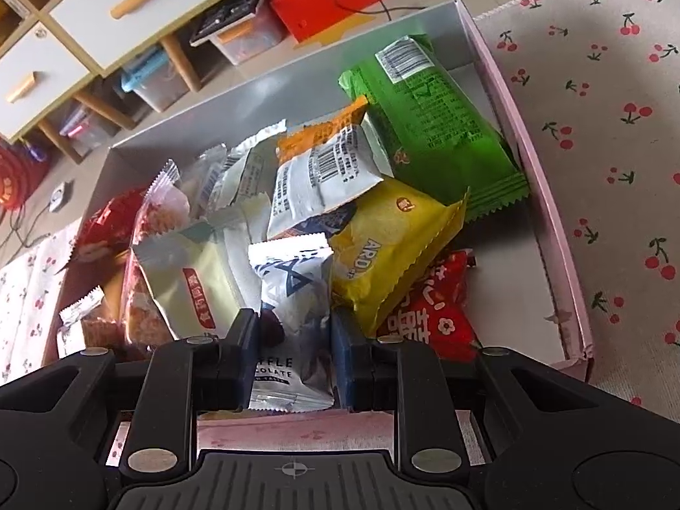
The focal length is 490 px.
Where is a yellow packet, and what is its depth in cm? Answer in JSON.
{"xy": [397, 231], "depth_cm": 16.1}
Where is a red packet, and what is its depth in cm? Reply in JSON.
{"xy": [432, 318], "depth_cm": 15.5}
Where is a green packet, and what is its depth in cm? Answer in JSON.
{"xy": [440, 146], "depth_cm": 18.4}
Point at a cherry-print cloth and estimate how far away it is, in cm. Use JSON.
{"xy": [659, 78], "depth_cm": 18.7}
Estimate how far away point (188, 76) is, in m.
1.120
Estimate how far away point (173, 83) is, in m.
1.150
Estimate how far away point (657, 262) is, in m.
0.148
